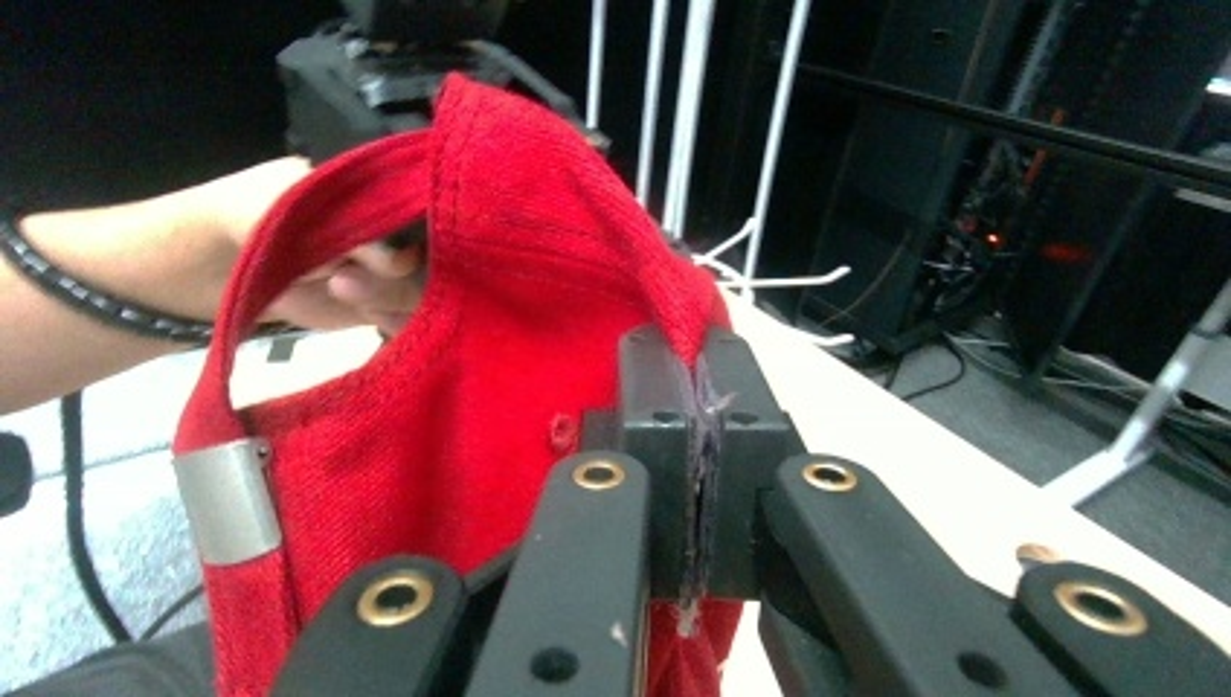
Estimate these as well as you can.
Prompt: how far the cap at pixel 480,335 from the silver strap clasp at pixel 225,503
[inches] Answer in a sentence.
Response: The straight-line distance between the cap at pixel 480,335 and the silver strap clasp at pixel 225,503 is 2.2 inches.

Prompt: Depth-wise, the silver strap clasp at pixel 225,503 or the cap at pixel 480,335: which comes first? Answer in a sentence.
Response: Of the silver strap clasp at pixel 225,503 and the cap at pixel 480,335, nearest the camera position is the silver strap clasp.

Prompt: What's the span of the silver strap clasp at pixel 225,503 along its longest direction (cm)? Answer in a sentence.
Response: Measured along its longest side, the silver strap clasp at pixel 225,503 is about 2.0 centimeters.

